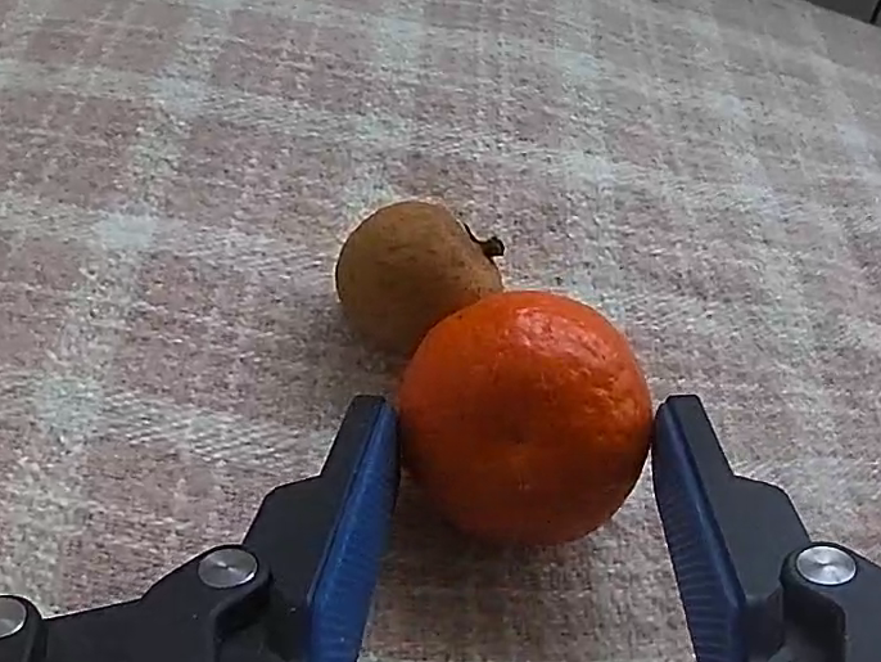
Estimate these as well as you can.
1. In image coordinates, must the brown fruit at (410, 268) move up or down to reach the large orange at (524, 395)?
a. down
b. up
a
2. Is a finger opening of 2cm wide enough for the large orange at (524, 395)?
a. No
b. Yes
a
